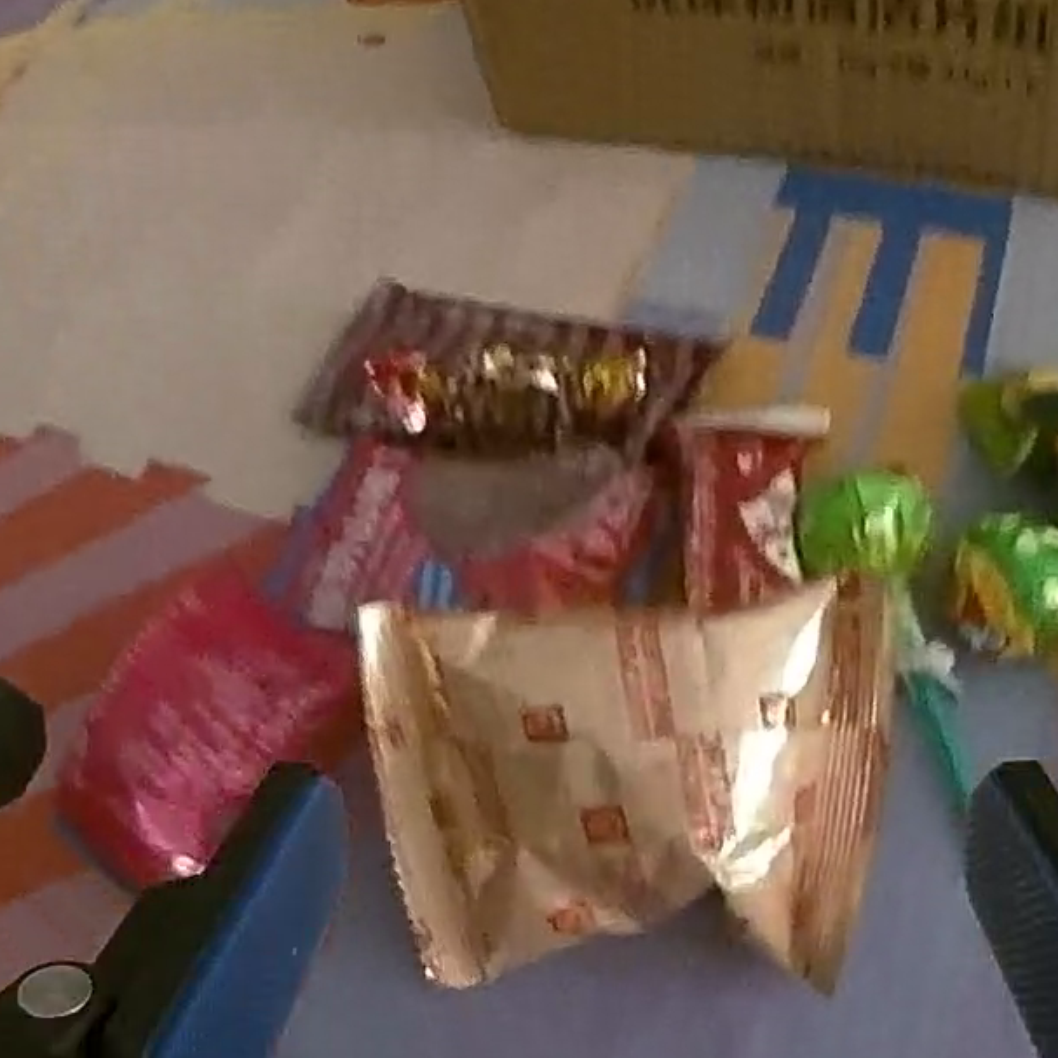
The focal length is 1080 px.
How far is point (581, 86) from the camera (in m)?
0.28
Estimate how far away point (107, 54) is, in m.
0.41
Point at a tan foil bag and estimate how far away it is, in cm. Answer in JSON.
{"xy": [623, 781], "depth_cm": 14.9}
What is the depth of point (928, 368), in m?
0.23
